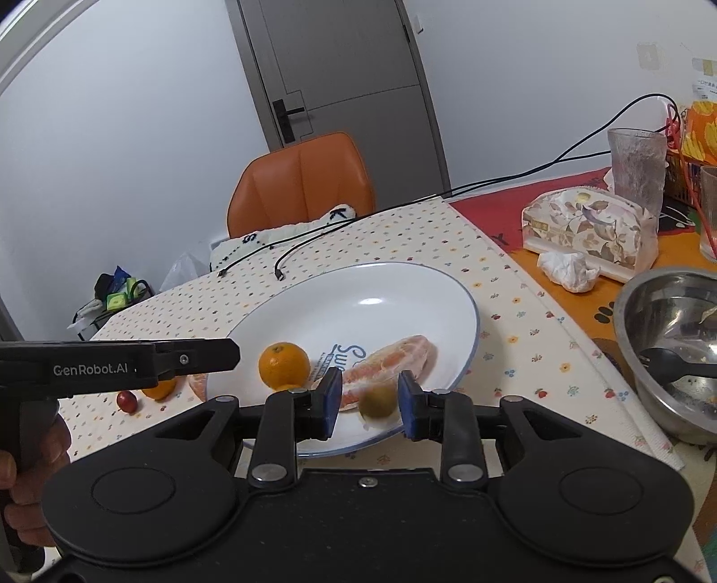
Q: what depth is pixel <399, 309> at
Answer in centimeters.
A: ~28.5 cm
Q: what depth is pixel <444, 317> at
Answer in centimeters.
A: ~24.4 cm
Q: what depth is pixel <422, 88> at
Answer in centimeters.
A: ~151.8 cm
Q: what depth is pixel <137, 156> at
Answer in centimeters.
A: ~140.8 cm
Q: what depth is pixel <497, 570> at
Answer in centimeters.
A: ~3.3 cm
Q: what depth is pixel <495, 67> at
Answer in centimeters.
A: ~89.1 cm
